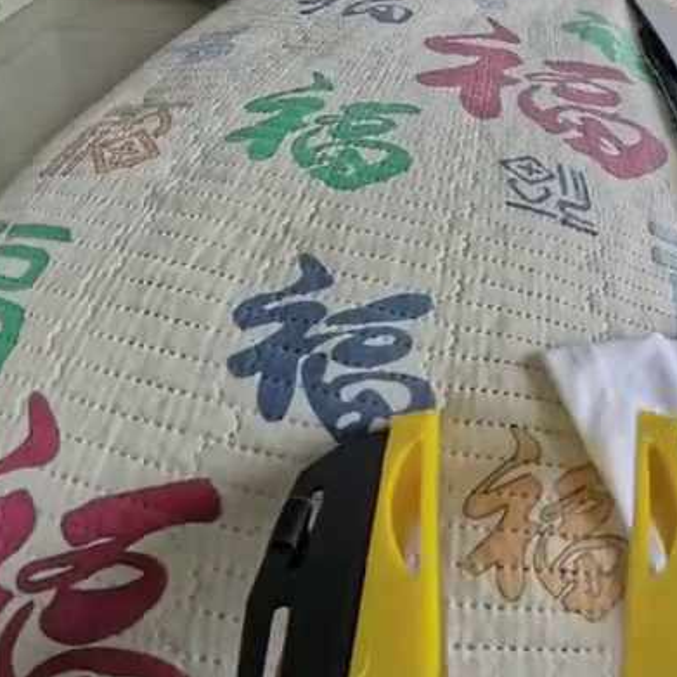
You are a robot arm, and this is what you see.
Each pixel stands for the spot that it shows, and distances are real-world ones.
The Euclidean distance from the spot at 612,6 to the spot at 260,421 measures 101.9cm.
The Euclidean distance from the spot at 329,310 to the spot at 516,501 measures 14.8cm.
The Euclidean distance from the spot at 534,2 to the spot at 558,508 measures 83.2cm.
The spot at 329,310 appears at a camera distance of 28.8cm.
The spot at 612,6 appears at a camera distance of 75.1cm.
The distance from the camera to the spot at 489,613 comes out to 19.3cm.
Along the camera's viewing axis, the spot at 260,421 is 24.8cm out.
